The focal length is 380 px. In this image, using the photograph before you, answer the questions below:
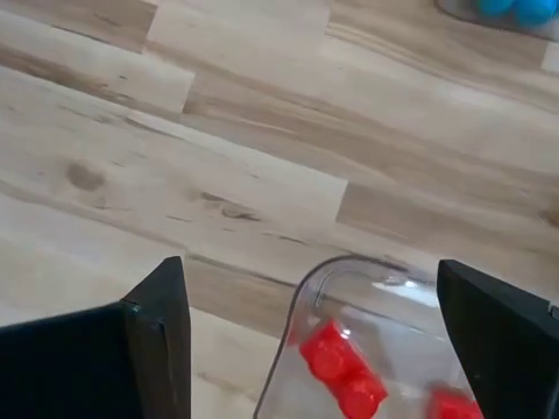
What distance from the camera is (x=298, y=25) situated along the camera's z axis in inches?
11.88

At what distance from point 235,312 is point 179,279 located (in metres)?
0.21

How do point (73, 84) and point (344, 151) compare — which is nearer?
point (344, 151)

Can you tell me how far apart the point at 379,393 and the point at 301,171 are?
17.3cm

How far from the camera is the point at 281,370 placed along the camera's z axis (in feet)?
0.95

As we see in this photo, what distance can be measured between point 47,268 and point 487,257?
34.7 cm

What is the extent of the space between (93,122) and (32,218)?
0.09 meters

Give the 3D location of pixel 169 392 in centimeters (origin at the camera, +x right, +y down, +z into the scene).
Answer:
(-1.9, 3.3, 6.9)

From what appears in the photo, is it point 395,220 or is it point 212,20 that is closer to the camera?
point 395,220

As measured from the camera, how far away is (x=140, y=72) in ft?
1.05

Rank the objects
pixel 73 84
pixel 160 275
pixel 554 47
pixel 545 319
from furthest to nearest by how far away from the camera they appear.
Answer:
pixel 73 84 > pixel 554 47 > pixel 160 275 > pixel 545 319

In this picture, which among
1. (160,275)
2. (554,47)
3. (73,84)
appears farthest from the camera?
(73,84)

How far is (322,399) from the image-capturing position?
0.28 m

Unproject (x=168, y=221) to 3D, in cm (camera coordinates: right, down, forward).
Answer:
(-8.6, 1.0, 30.9)

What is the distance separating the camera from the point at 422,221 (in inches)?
11.03

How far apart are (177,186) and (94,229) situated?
7.5 centimetres

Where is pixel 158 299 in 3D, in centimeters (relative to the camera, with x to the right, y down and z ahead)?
(-2.3, 1.8, 7.7)

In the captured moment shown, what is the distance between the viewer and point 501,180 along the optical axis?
273mm

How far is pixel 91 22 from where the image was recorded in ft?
1.07

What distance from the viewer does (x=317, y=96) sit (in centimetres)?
29.7

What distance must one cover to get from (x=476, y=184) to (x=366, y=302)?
0.409 feet

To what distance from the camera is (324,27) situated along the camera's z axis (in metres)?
0.30
